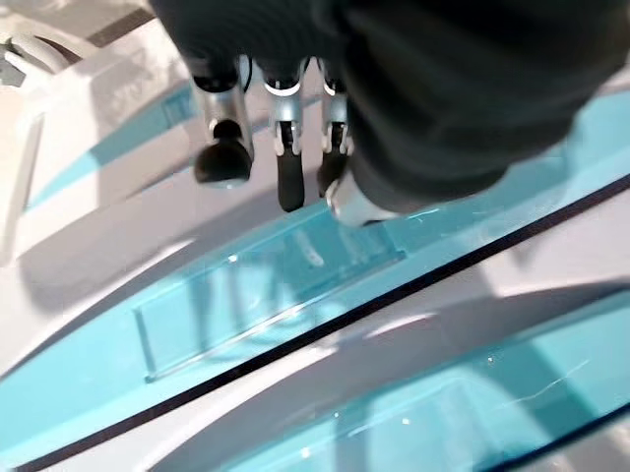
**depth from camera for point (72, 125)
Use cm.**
It's 45.4 cm away.

